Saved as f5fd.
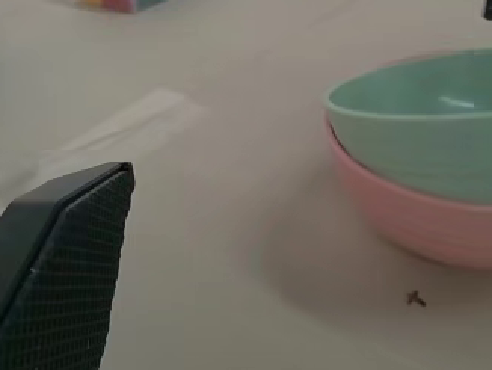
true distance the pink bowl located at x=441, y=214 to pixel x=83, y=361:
174 mm
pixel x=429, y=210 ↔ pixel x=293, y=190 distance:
102 mm
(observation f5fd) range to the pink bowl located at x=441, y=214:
227 mm
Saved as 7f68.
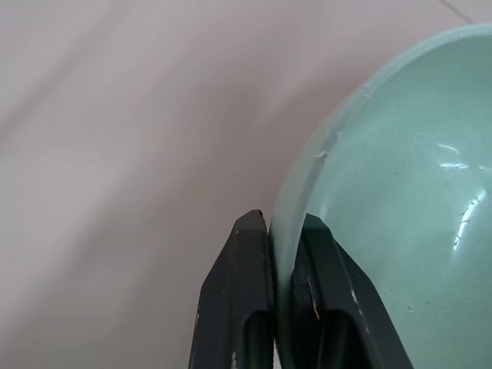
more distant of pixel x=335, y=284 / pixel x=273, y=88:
pixel x=273, y=88
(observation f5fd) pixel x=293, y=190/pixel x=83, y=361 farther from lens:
pixel x=293, y=190
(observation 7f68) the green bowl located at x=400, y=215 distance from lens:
120 mm
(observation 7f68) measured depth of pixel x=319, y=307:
60 mm
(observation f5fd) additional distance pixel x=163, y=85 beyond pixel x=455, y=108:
151 mm
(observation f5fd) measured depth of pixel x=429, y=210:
229 mm
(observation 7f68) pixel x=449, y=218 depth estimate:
125 mm
